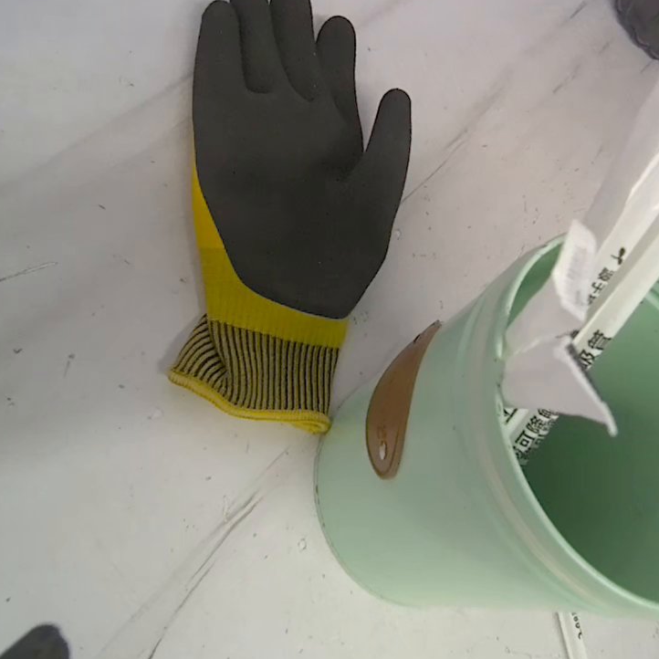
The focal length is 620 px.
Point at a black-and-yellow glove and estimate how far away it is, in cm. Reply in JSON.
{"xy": [298, 196], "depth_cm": 31.4}
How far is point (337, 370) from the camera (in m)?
0.309
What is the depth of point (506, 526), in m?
0.160
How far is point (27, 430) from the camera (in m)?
0.248
